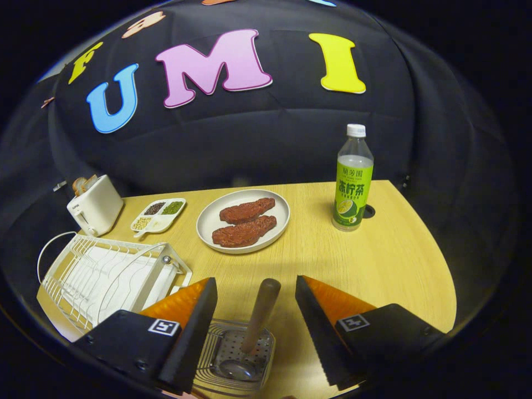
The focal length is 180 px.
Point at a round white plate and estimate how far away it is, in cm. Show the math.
Location: (211, 220)
Edges: (198, 234), (289, 208)
Size in the image = √((289 - 198)² + (234 - 208)²) = 95 px
True size ≈ 19.2 cm
Distance = focal length × true size / size in the image = 180 × 19.2 / 95 = 36.4 cm
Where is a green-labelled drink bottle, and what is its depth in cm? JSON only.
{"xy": [353, 180], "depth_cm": 24.1}
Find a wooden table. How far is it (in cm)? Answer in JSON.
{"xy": [384, 260], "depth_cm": 21.9}
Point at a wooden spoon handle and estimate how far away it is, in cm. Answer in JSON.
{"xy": [260, 313], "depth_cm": 10.4}
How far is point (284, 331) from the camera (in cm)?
17.2
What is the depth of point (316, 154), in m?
0.517
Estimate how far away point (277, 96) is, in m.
0.421
